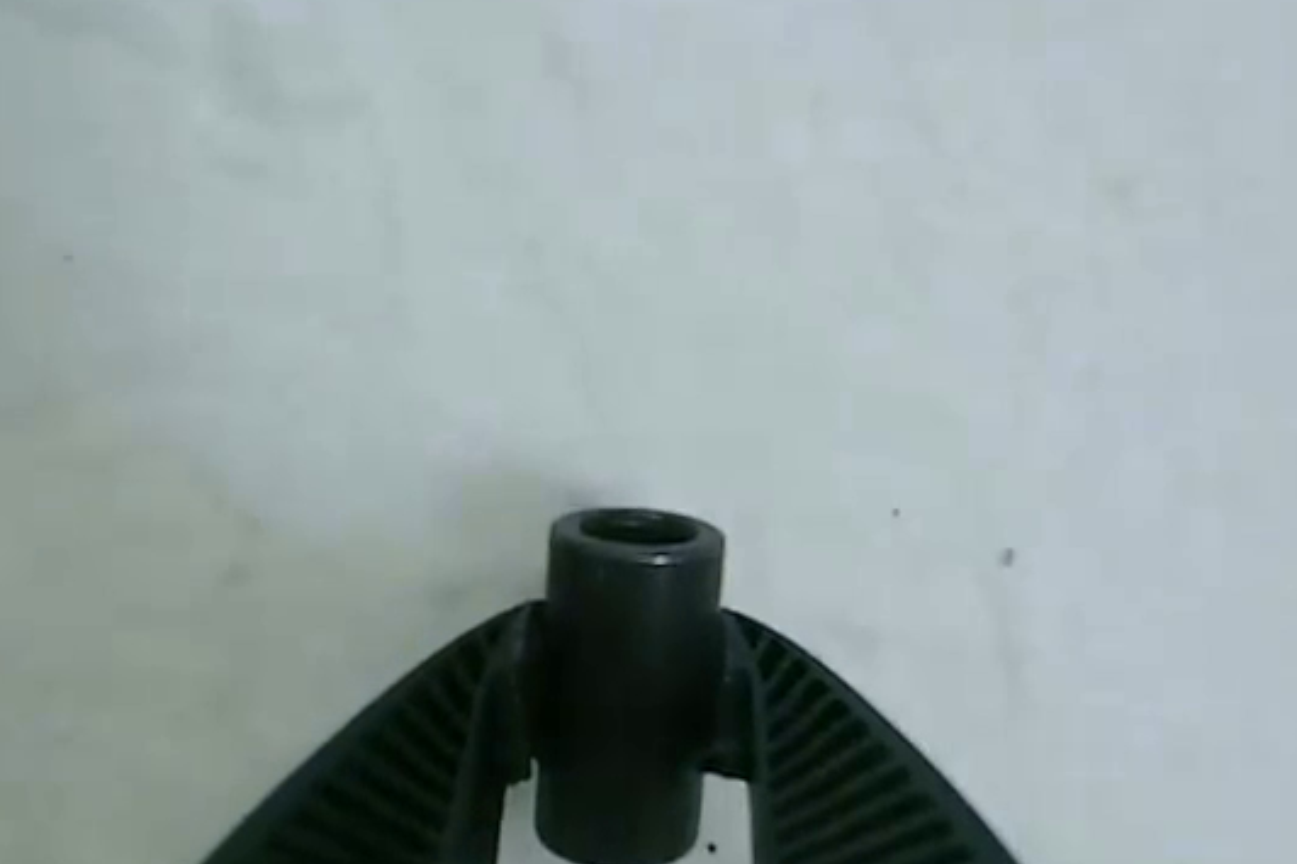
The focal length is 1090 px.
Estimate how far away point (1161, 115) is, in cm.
12.9
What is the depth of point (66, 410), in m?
0.137
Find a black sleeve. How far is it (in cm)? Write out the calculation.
Location: (624, 699)
Edge pixels: (529, 689), (721, 689)
Size in the image = 721 - 529 = 192 px
Actual size ~ 2.2 cm
Distance = focal length * actual size / size in the image = 1090 * 2.2 / 192 = 12.5 cm
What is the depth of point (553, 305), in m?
0.133
